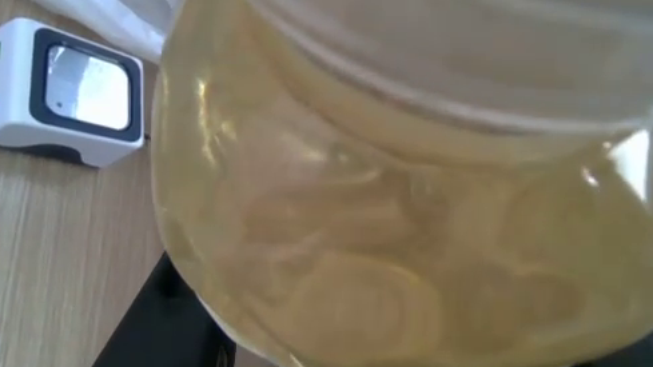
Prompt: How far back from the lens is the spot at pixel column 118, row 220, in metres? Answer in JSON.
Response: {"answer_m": 0.410}

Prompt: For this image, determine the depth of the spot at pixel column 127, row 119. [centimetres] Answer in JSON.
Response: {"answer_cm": 37.4}

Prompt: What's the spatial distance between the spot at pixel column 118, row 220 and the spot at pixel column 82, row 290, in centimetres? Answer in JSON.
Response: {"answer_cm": 7.3}

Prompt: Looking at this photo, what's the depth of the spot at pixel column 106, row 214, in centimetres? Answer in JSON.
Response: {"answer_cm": 40.1}

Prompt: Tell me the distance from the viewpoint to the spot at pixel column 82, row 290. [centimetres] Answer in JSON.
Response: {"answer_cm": 36.3}

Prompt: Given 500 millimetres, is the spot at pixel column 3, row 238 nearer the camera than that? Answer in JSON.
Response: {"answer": true}

